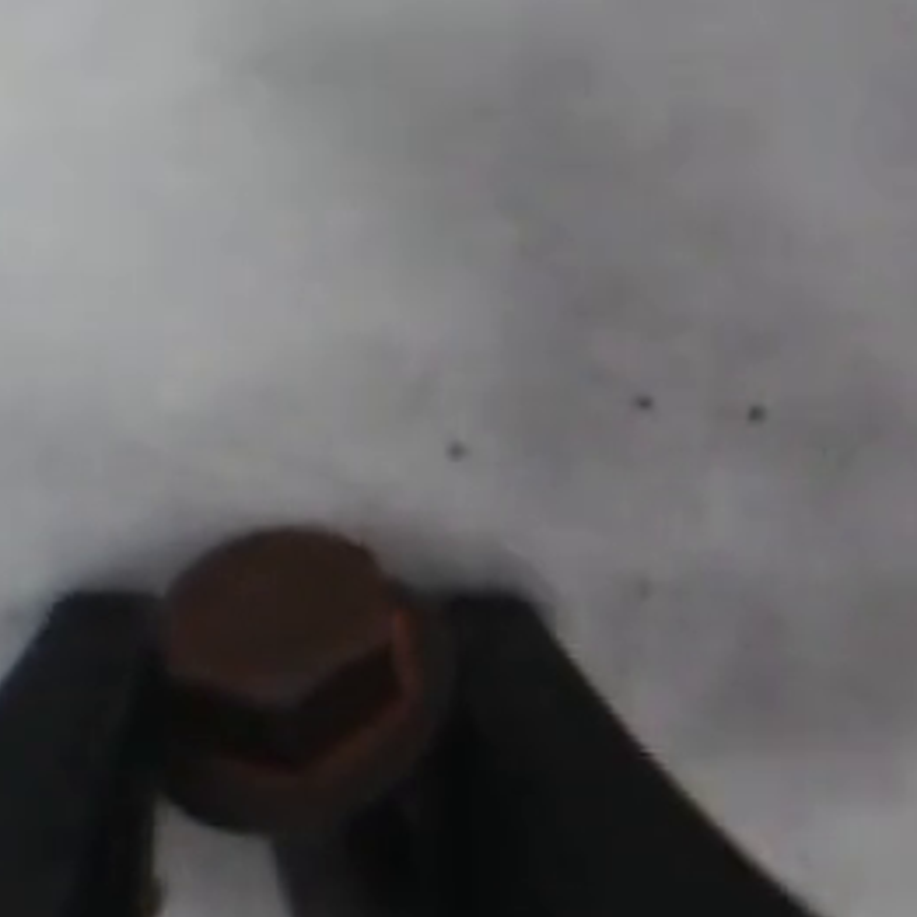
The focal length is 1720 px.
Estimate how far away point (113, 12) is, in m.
0.093
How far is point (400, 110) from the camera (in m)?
0.097
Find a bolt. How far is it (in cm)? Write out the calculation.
Pixel: (302, 656)
Opposite edges: (302, 530), (302, 827)
Apparent size = 827 - 530 = 297 px
Real size ~ 1.8 cm
Distance from the camera = focal length * real size / apparent size = 1720 * 1.8 / 297 = 10.4 cm
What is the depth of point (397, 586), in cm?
11.0
